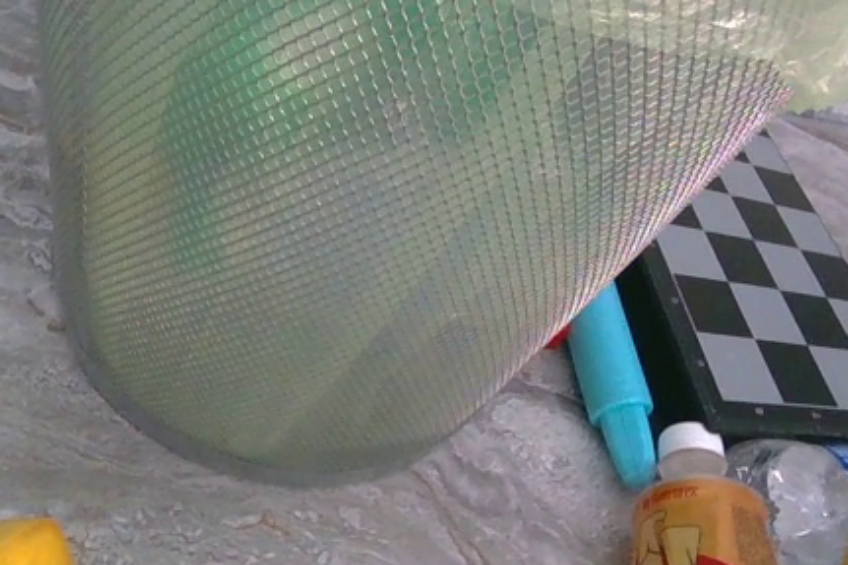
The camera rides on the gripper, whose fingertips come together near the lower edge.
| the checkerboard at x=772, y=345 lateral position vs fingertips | right: 176 millimeters |
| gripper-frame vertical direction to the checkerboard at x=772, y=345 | down |
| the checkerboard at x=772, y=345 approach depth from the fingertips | 295 millimeters |
